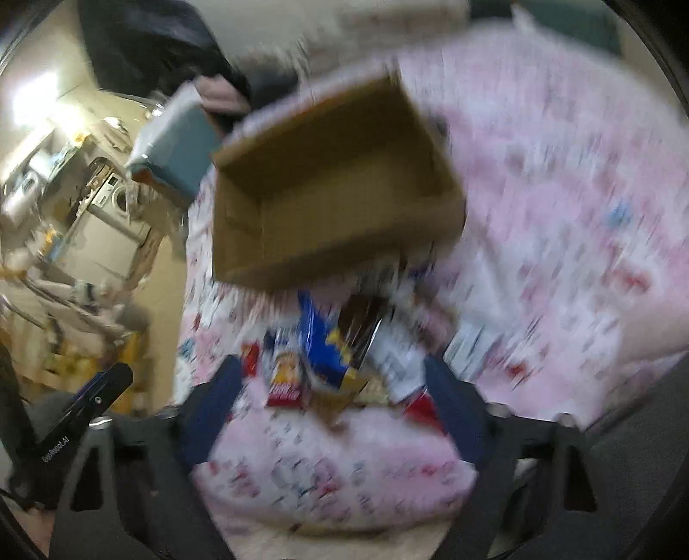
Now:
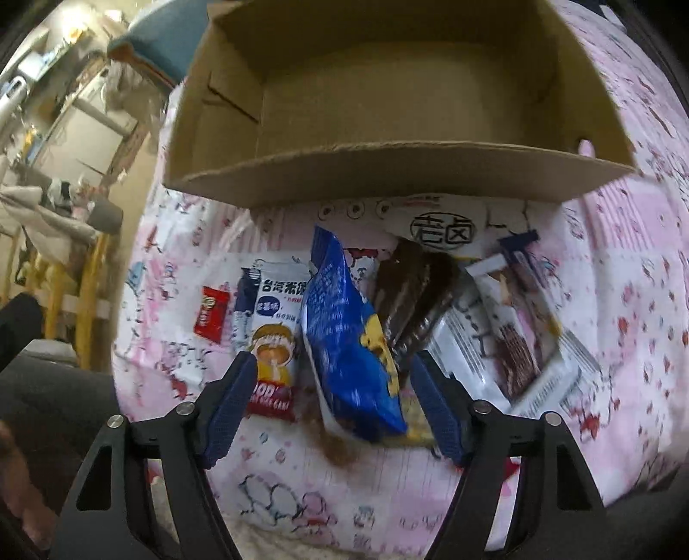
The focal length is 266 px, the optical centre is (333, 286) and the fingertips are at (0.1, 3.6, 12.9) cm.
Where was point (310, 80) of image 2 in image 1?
[288, 202]
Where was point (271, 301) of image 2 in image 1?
[283, 340]
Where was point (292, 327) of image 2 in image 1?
[295, 350]
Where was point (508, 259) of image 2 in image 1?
[416, 283]
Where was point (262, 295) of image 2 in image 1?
[278, 339]
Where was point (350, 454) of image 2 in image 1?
[342, 423]
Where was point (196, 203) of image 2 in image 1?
[228, 294]
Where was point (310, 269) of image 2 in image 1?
[300, 315]
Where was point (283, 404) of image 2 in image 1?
[294, 394]
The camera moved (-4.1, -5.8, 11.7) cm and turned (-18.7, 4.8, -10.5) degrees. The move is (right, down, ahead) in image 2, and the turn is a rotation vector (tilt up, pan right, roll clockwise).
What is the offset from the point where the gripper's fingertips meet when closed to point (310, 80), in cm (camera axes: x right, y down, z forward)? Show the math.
Match in image 1: (288, 202)
Lens distortion: too large to triangulate
Estimated depth ≈ 20.7 cm
Right of the camera ≈ -2.3 cm
Down from the camera ≈ -20.7 cm
Offset = (right, down, depth) - fingertips = (-2.3, -20.7, 20.7) - (0.1, 3.6, 12.9) = (-2.4, -24.3, 7.8) cm
If I closed now, would that point be between the fingertips? no
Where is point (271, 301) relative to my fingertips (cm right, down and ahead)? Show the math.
Match in image 1: (283, 340)
Lens distortion: small
Corrected for the turn = (283, 340) rotated by (18.7, -4.8, 10.5) degrees = (259, 241)
Shift in y = 241 - 301 = -60 px
Pixels from centre = 241 - 286 = -45 px
Depth = (focal length * move down - pixels from centre * move ahead) / shift = (266 * (-5.8) - (-45) * 11.7) / (-60) = (-1542.8 - (-526.5)) / (-60) = -1016.3 / (-60) = 16.9 cm
Right of the camera = (x - centre x) * depth / focal length = (271 - 333) * 16.9 / 266 = -3.9 cm
Down from the camera = (y - centre y) * depth / focal length = (301 - 286) * 16.9 / 266 = 1.0 cm
Offset = (right, down, depth) - fingertips = (-3.9, 1.0, 16.9) - (0.1, 3.6, 12.9) = (-4.0, -2.6, 4.0) cm
If I closed now, would that point be between the fingertips? no
